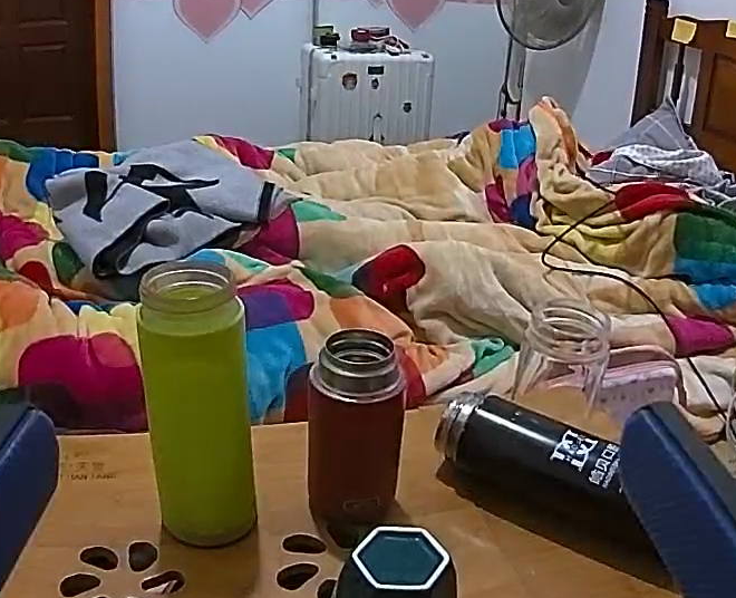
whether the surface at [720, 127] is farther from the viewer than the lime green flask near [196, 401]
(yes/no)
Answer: Yes.
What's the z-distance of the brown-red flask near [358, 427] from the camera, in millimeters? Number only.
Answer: 415
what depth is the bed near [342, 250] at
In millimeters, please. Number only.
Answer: 987
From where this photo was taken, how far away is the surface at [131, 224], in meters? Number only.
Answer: 0.907
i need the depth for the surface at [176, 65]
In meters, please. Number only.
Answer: 2.208
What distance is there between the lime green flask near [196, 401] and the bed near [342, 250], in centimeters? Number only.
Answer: 62.8
